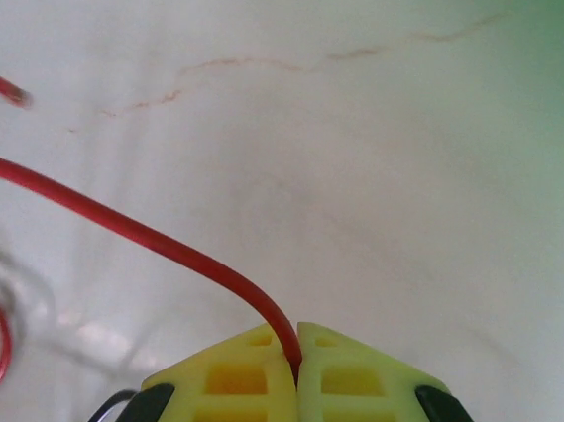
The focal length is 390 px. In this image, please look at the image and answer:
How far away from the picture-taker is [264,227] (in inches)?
5.08

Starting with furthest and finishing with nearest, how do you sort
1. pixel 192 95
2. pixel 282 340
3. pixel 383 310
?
1. pixel 383 310
2. pixel 192 95
3. pixel 282 340

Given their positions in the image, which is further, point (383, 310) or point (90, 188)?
point (383, 310)

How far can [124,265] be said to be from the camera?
0.125 metres

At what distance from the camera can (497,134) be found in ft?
0.436

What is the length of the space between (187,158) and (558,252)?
0.141 m

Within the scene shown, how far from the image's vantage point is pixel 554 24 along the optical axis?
0.127m

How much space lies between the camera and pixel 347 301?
0.454 ft

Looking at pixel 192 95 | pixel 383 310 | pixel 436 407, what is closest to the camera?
pixel 436 407

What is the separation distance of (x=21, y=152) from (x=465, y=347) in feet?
0.547

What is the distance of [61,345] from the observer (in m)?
0.128

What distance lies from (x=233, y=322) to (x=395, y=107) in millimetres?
90

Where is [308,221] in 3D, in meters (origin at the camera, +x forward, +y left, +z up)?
(0.130, -0.009, -0.003)

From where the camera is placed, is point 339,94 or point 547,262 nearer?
point 339,94

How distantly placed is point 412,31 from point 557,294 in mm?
116

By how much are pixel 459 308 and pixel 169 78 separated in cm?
12.9

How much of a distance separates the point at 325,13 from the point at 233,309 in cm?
10.0

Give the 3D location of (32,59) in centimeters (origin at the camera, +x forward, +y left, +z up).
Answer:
(11.0, 7.1, 4.3)

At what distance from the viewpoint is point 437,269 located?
0.141 m

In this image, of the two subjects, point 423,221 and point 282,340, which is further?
point 423,221

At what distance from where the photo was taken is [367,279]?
0.138 meters

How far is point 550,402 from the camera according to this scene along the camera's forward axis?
0.527ft

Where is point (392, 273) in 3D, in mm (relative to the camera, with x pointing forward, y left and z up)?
(139, -39, -22)
